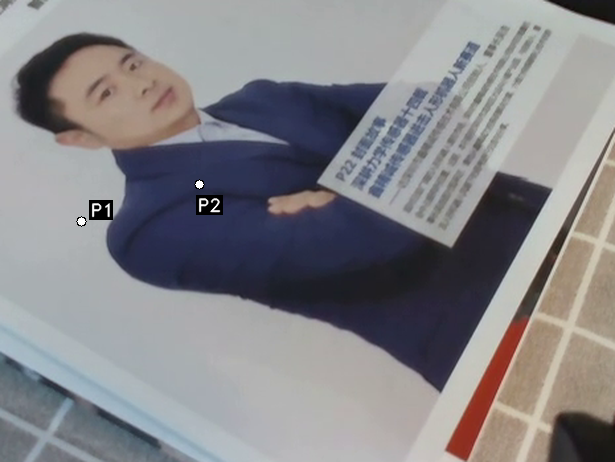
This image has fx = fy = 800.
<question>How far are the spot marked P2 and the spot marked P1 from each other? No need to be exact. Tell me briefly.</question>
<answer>Approximately 0.04m.</answer>
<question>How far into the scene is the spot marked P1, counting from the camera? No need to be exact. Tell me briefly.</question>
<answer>0.26m.</answer>
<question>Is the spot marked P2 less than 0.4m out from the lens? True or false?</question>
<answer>true</answer>
